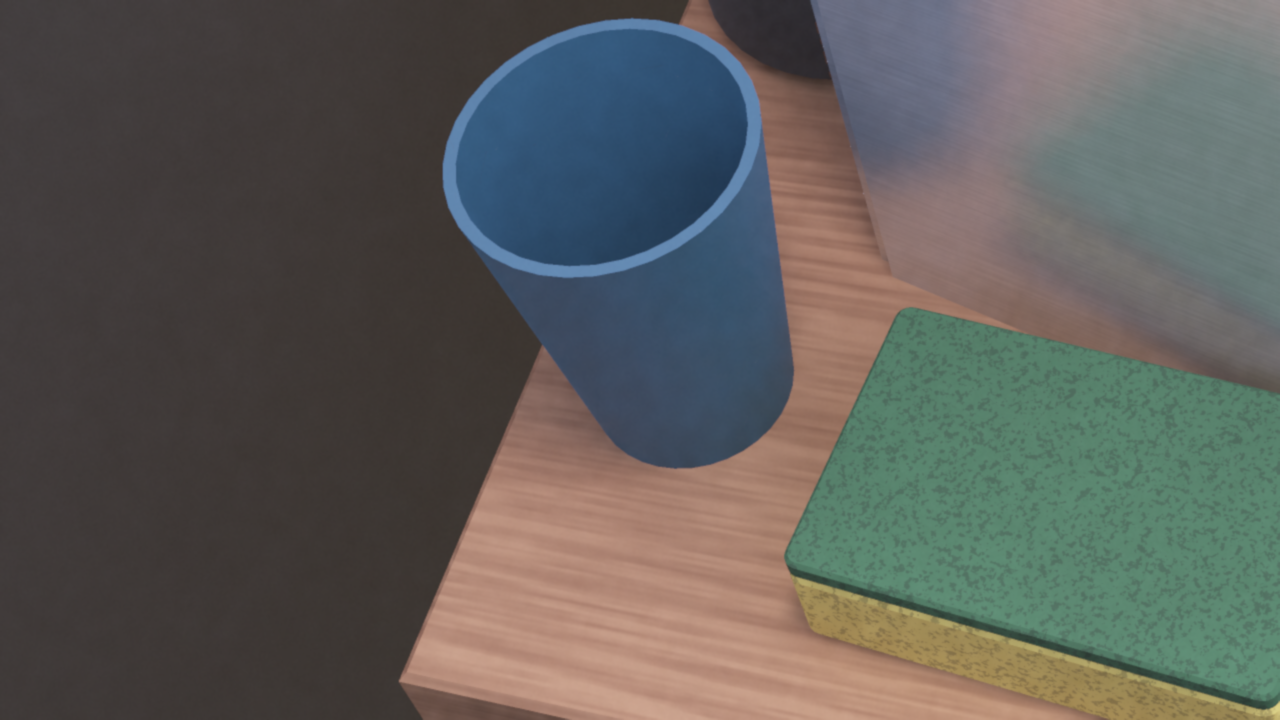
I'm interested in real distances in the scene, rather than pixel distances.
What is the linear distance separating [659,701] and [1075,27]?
7.37 inches

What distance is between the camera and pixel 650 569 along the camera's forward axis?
0.658 metres

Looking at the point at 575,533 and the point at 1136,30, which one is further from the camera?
the point at 575,533

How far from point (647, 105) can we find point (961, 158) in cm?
7.6

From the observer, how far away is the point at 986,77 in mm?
590

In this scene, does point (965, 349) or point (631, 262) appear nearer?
point (631, 262)

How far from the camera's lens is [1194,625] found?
57.9 centimetres

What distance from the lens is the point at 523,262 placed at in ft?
1.955

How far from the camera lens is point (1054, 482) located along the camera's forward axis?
1.990 feet

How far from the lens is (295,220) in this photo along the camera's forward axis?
102.3cm

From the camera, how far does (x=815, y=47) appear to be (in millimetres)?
714

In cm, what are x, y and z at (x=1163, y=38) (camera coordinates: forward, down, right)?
(54.0, -6.3, 10.3)

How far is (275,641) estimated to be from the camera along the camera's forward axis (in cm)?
105.8

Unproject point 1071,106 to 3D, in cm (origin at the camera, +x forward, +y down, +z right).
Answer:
(57.9, -5.3, 9.1)

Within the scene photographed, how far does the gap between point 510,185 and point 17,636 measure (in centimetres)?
33.5

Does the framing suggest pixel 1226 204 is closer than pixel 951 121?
Yes

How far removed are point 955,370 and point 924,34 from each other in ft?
0.271
